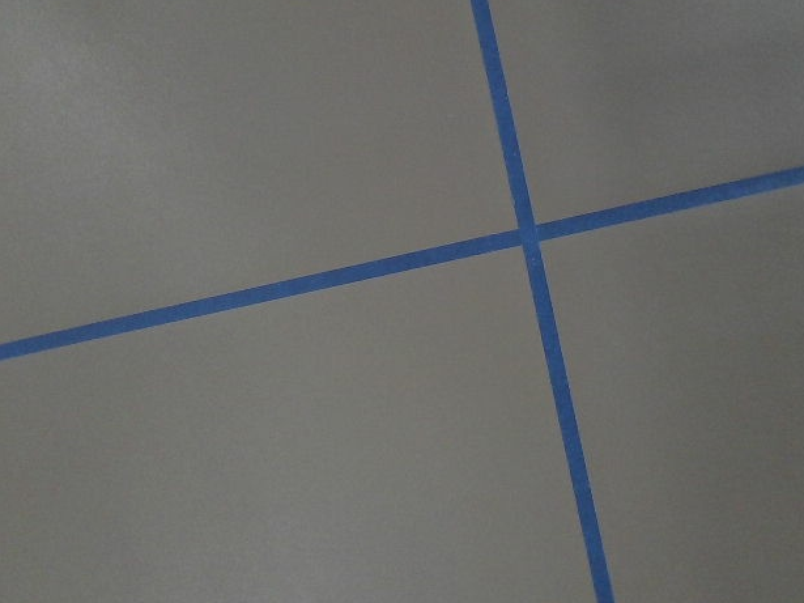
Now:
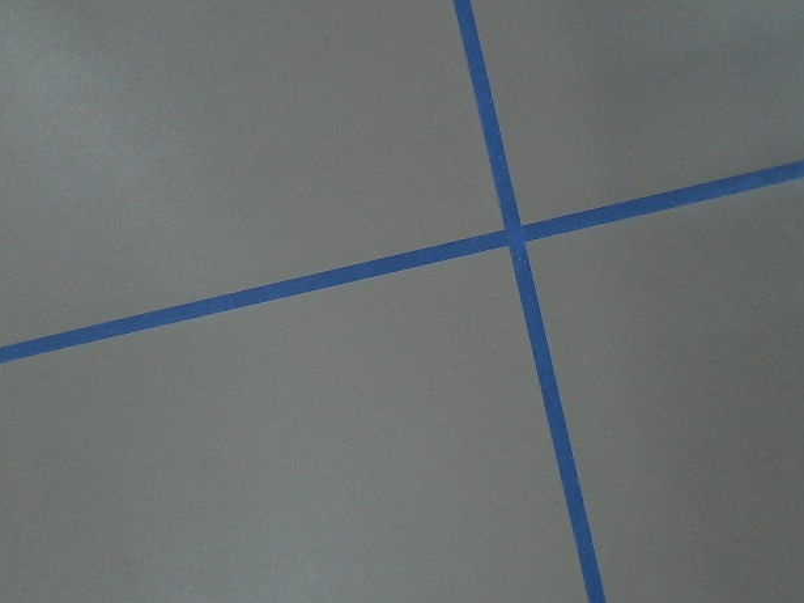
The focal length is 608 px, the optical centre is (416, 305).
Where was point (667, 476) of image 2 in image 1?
[679, 481]
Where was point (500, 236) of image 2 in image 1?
[513, 235]
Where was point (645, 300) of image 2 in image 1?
[659, 302]
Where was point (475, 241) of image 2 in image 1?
[487, 240]
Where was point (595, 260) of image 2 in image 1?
[609, 261]
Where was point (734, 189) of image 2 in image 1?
[751, 190]
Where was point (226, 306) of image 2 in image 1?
[234, 304]
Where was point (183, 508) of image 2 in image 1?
[187, 508]
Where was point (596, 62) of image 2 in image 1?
[613, 60]
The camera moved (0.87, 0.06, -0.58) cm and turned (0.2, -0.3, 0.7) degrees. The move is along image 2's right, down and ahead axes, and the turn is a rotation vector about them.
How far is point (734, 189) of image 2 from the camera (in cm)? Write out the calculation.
In image 1: (751, 190)
Lens distortion: small
Corrected for the turn = (751, 190) rotated by (-0.2, 0.3, -0.7) degrees = (754, 188)
Shift in x = 754 − 734 = 20 px
Pixels from centre = 754 − 416 = 338 px
Depth = (focal length × move right − pixels from centre × move ahead) / shift = (608 × 0.87 − 338 × (-0.58)) / 20 = (528.96 − (-196.04)) / 20 = 725 / 20 = 36.2 cm
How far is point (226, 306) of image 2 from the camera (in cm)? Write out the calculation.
In image 1: (234, 304)
Lens distortion: small
Corrected for the turn = (234, 304) rotated by (-0.2, 0.3, -0.7) degrees = (237, 308)
Shift in x = 237 − 226 = 11 px
Pixels from centre = 237 − 416 = -179 px
Depth = (focal length × move right − pixels from centre × move ahead) / shift = (608 × 0.87 − (-179) × (-0.58)) / 11 = (528.96 − 103.82) / 11 = 425.14 / 11 = 38.6 cm
